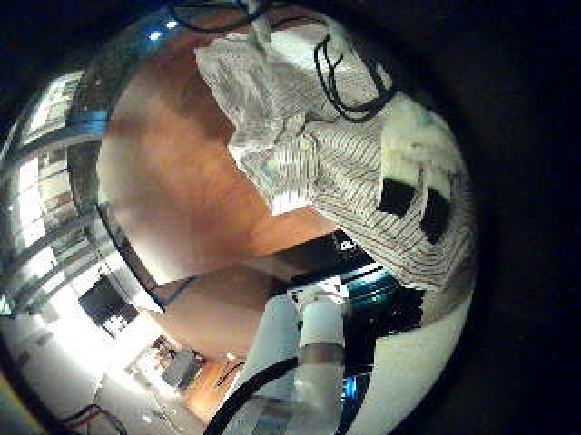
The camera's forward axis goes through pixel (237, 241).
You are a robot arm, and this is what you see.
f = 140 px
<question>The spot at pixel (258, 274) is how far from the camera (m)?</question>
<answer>1.25 meters.</answer>
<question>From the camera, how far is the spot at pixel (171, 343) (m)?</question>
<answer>5.61 meters.</answer>
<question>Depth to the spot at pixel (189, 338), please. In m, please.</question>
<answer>3.50 meters.</answer>
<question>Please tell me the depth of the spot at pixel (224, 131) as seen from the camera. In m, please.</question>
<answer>0.17 meters.</answer>
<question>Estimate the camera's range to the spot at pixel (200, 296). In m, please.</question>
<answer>1.90 meters.</answer>
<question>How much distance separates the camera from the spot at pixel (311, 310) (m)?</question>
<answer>0.27 meters.</answer>
